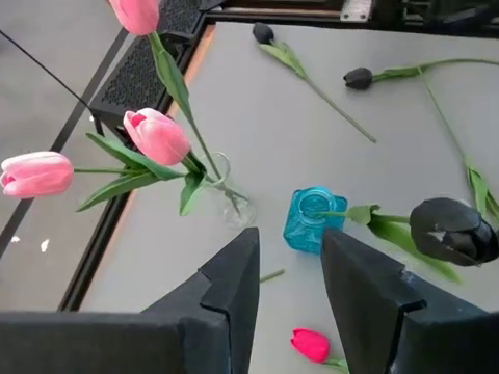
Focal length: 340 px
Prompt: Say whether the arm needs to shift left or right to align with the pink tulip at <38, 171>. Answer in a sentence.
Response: The side of the gripper that the pink tulip at <38, 171> is on is the left.

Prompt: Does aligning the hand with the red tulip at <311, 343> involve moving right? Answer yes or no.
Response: yes

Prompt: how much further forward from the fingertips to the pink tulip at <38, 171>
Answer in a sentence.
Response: The along-axis distance from the fingertips to the pink tulip at <38, 171> works out to 12.9 cm.

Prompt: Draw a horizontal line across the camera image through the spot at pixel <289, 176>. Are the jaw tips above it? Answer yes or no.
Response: No.

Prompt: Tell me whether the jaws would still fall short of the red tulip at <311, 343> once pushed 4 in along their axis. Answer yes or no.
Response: yes

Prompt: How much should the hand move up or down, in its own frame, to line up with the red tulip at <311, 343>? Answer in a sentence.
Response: The up/down move of the end effector in its own frame that lines it up with the red tulip at <311, 343> is 25.0 cm down.

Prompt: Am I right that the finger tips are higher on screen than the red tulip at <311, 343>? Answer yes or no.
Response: Yes.

